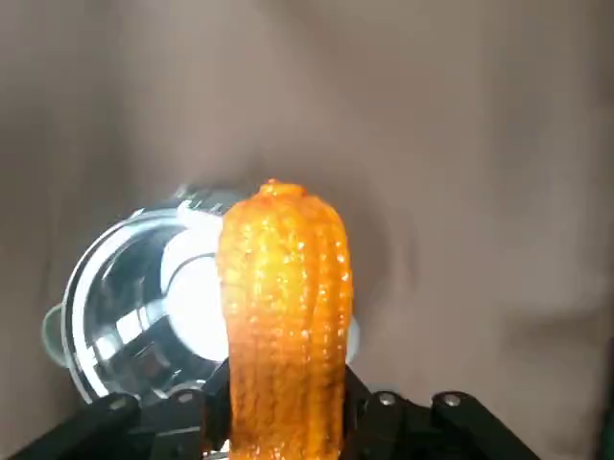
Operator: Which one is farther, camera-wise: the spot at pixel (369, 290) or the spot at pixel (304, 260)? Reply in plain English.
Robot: The farther one is the spot at pixel (369, 290).
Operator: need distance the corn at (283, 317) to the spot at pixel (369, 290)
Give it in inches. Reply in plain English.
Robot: I get 13.0 inches.
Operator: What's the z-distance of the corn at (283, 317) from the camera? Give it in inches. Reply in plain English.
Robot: Maybe 4.7 inches.
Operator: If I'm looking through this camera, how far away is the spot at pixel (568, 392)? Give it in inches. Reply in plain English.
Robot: Somewhere near 16.5 inches.
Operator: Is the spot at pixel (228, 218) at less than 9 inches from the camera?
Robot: Yep.
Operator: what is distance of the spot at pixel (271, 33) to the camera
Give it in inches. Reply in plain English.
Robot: 16.3 inches from the camera.
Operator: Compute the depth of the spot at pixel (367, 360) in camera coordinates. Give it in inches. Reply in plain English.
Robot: Maybe 17.7 inches.
